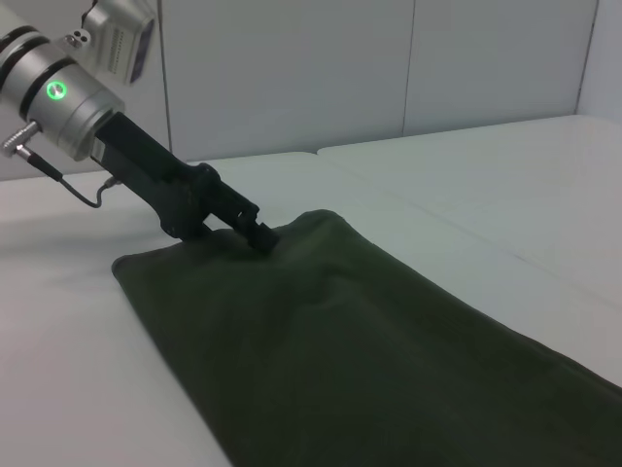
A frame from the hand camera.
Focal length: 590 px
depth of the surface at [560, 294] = 48.7 centimetres
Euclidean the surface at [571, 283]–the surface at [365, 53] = 52.8 centimetres
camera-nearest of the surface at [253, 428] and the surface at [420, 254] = the surface at [253, 428]
